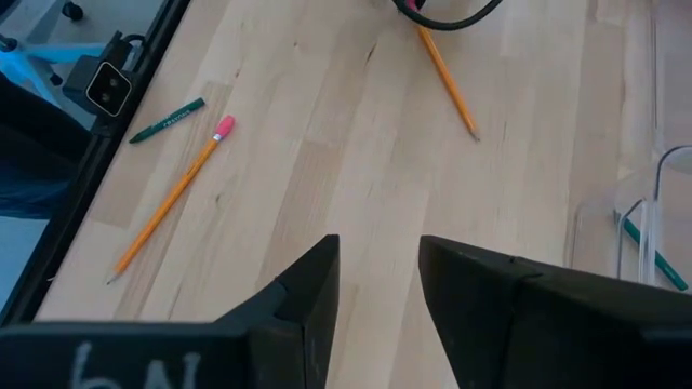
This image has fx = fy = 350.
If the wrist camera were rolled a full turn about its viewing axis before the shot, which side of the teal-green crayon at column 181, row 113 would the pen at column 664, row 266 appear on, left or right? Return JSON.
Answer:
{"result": "right"}
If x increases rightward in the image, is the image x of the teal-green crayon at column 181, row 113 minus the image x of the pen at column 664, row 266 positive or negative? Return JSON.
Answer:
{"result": "negative"}
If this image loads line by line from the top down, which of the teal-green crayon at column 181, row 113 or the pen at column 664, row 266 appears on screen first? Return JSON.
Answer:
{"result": "the teal-green crayon"}
